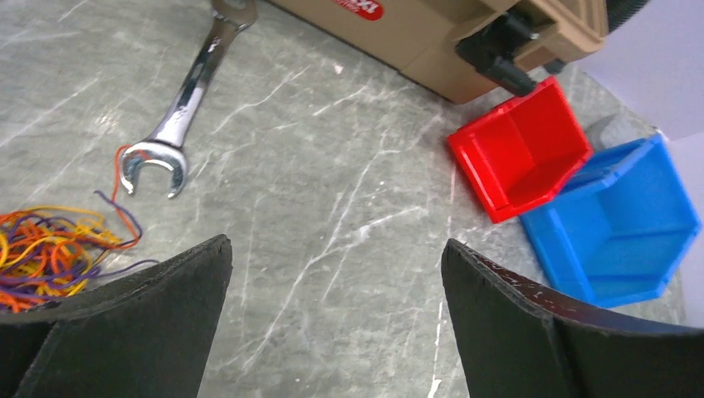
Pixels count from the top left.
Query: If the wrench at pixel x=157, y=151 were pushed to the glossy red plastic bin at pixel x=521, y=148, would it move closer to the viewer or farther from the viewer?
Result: farther
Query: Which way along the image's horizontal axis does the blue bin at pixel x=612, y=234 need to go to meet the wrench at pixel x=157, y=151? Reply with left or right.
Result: left
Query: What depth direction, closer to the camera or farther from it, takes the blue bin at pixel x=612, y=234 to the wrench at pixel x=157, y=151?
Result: closer
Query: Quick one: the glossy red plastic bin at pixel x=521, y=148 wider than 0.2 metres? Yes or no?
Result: No
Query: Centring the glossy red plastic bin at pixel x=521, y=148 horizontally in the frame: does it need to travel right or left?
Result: left
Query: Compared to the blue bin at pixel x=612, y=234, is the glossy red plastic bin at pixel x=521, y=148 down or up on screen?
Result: up
